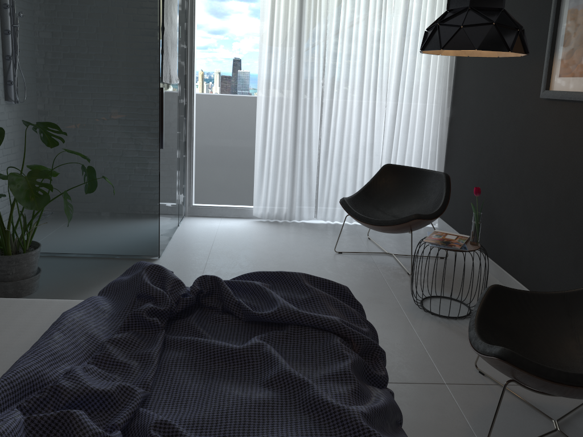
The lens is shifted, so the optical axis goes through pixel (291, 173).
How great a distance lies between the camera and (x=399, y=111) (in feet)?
15.7

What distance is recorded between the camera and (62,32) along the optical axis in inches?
136

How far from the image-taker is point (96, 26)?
11.3ft

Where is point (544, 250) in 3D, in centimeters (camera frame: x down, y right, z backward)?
(47, 157, -312)

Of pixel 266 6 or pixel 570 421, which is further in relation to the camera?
pixel 266 6

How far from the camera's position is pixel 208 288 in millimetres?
1815

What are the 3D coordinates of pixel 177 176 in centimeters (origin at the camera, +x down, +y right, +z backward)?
(2, -101, -445)

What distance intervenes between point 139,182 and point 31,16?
52.5 inches

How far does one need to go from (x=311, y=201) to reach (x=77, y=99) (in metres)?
2.33

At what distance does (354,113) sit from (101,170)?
237 centimetres

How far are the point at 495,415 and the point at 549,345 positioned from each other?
1.69 feet

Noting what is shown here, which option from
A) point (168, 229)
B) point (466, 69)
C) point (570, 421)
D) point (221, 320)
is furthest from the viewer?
point (466, 69)

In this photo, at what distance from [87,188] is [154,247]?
699mm

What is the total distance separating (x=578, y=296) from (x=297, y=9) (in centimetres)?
334

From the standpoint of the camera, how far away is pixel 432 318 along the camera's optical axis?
303 cm

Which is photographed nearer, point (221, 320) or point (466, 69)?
point (221, 320)

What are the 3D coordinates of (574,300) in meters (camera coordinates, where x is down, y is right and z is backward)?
(0.58, 1.29, -2.29)

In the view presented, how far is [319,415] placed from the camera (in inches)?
49.5

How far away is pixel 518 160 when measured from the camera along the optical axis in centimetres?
348

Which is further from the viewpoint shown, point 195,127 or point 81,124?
point 195,127

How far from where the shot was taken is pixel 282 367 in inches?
55.3

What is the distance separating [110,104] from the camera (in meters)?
3.55

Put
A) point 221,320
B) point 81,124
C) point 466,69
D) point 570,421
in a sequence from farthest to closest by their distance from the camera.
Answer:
point 466,69, point 81,124, point 570,421, point 221,320
